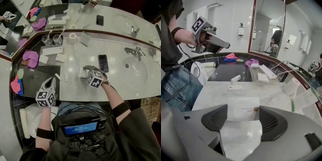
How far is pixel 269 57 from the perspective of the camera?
0.457 metres

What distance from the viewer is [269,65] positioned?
49.6cm

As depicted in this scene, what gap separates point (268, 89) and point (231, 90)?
0.730ft

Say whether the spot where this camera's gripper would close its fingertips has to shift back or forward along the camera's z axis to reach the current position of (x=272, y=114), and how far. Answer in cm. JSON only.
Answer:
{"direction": "back", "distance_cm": 5.7}

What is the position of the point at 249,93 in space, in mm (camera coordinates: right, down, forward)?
(44, 69, 242)

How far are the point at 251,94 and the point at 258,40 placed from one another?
0.665 metres

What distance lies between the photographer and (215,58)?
0.684 m

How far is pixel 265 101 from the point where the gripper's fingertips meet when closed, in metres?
0.162

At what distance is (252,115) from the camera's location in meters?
0.084

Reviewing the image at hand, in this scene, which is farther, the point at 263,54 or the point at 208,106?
the point at 263,54

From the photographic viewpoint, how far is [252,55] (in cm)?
61.1

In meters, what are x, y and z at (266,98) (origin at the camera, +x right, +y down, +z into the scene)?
(0.129, 0.095, 0.217)

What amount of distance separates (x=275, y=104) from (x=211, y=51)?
0.413 meters

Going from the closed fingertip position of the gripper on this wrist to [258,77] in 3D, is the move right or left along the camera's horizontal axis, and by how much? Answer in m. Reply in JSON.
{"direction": "right", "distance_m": 0.098}

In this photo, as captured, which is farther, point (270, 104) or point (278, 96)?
point (278, 96)

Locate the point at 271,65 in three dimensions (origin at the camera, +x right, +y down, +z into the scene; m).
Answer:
(0.291, -0.144, 0.402)

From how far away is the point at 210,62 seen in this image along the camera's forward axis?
2.244 feet

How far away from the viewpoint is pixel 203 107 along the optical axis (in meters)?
0.166

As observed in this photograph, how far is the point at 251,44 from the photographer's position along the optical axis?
54.7 cm

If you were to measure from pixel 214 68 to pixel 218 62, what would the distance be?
0.119 metres

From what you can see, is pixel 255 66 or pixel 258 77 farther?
pixel 255 66

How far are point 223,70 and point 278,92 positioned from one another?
45.0cm

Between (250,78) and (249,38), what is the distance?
1.894 feet

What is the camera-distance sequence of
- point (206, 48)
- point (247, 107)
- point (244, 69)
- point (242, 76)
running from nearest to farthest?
point (247, 107) < point (206, 48) < point (242, 76) < point (244, 69)

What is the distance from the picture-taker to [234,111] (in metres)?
0.088

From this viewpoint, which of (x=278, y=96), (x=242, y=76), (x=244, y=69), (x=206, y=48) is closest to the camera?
(x=206, y=48)

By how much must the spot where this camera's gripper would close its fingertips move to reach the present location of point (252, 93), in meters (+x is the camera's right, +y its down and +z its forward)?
(0.057, 0.016, 0.135)
